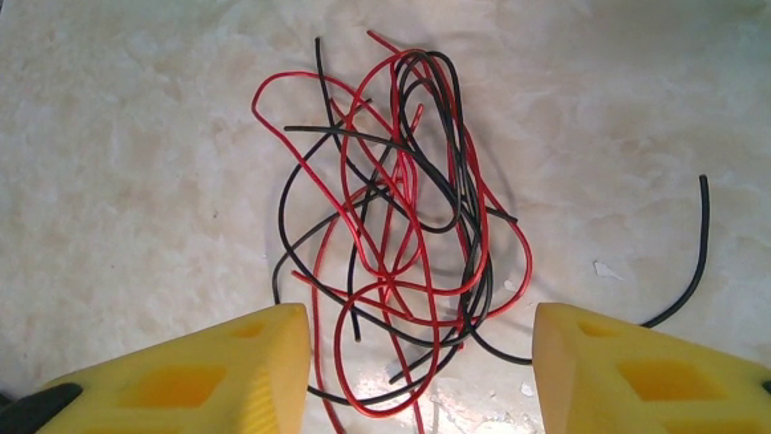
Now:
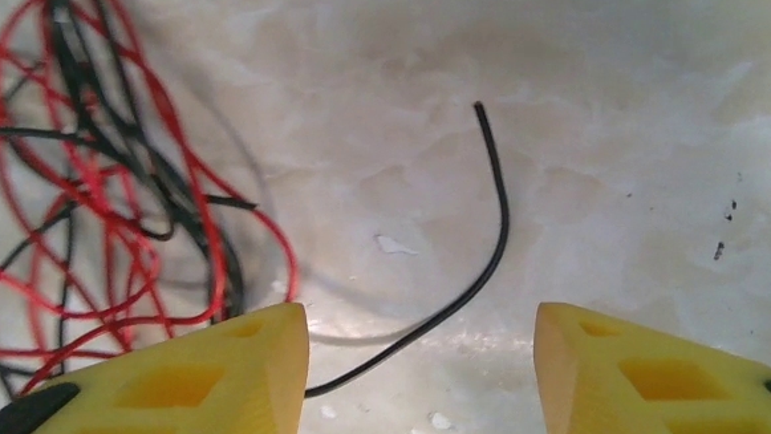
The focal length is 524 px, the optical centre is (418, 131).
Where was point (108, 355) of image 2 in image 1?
[365, 309]
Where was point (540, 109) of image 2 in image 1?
[738, 193]
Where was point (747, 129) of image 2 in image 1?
out of view
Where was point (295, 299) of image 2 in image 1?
[521, 297]
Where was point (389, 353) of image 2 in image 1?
hidden
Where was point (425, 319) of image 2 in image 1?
hidden
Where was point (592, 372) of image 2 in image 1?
on the gripper
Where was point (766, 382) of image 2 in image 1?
on the gripper
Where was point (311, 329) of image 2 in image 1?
[527, 322]
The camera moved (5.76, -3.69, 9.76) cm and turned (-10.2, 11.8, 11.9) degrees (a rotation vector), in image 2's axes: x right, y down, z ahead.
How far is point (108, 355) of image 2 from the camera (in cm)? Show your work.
In image 1: (365, 309)
Lens distortion: small
Corrected for the turn = (365, 309) rotated by (10.2, -11.8, -11.9) degrees = (286, 233)
Disparity in x = 286 - 108 = 178 px
Pixels from centre = 286 - 418 = -132 px
Depth = (focal length × move right - pixels from centre × move ahead) / disparity = (524 × 5.76 - (-132) × 9.76) / 178 = (3018.24 - (-1288.32)) / 178 = 4306.56 / 178 = 24.2 cm
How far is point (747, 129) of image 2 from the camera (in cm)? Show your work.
In image 1: out of view, so can't triangulate
Depth by eye ≈ 16.6 cm
